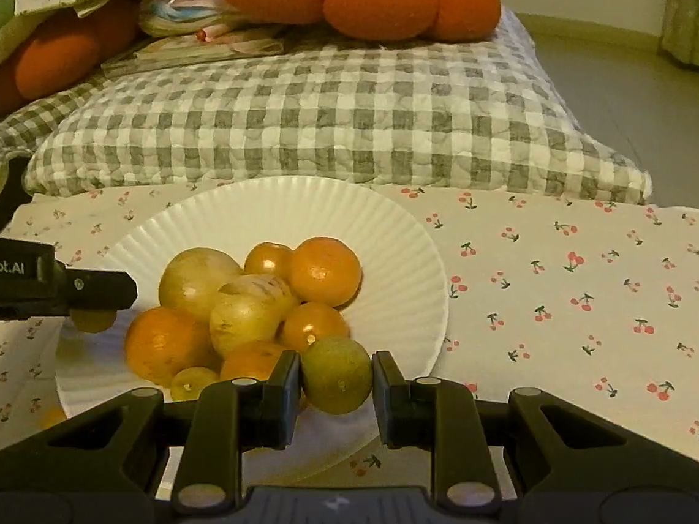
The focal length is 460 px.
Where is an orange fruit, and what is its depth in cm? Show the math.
Pixel: (326, 273)
Edge pixels: (291, 263), (361, 278)
Size in the image = √((361 − 291)² + (278 − 263)²) = 72 px
Actual size ≈ 3.6 cm
Distance from the camera = focal length × actual size / size in the image = 460 × 3.6 / 72 = 23.0 cm
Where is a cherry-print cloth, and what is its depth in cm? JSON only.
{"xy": [683, 325], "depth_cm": 21.8}
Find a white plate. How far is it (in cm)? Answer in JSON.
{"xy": [398, 311], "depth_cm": 21.7}
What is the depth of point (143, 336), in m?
0.200
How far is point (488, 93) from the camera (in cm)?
33.2
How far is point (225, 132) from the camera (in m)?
0.364
